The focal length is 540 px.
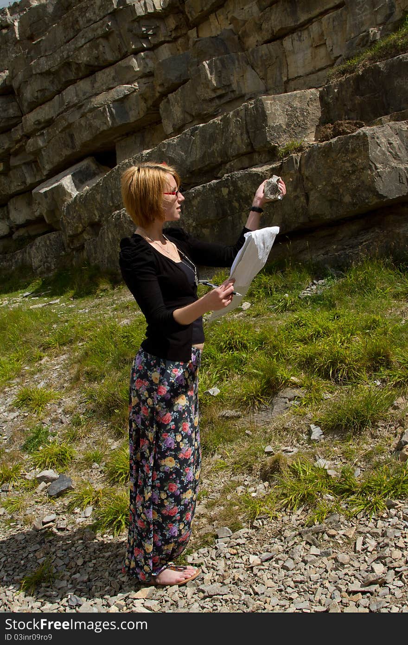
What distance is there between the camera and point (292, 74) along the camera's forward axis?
11055 mm

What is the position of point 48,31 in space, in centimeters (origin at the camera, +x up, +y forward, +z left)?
(811, 1507, 434)

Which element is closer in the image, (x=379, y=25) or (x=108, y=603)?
(x=108, y=603)

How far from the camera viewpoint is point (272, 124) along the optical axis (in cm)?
810

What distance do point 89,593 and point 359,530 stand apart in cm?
173

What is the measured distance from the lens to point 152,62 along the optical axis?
13406mm

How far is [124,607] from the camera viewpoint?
3.15 m

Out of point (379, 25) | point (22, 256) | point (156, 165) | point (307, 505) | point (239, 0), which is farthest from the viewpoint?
point (22, 256)

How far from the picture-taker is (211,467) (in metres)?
4.42

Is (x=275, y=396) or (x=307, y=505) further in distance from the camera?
(x=275, y=396)

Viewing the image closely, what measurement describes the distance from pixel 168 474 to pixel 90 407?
2.77 meters

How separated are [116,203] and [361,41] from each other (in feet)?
17.4

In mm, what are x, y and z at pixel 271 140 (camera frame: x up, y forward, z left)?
(2718, 8086, -1010)

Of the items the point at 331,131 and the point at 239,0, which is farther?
the point at 239,0

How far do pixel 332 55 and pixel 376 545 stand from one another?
32.0 feet

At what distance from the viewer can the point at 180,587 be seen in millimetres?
3250

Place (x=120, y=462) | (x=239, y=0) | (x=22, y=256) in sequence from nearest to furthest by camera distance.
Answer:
(x=120, y=462), (x=239, y=0), (x=22, y=256)

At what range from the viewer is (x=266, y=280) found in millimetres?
7203

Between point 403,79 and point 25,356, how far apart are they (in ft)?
20.7

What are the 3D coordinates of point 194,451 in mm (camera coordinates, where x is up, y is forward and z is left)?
(-789, 3312, 55)

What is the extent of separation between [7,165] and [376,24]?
12.0 meters

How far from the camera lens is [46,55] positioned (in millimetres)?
14883
